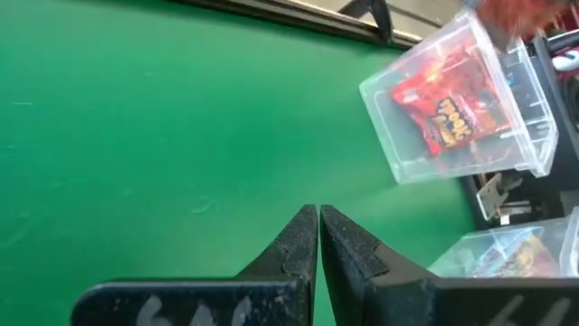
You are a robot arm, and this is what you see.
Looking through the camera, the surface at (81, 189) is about 16 centimeters away.
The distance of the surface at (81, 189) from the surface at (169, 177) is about 5 centimeters.
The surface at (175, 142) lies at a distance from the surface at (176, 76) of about 5 centimeters.
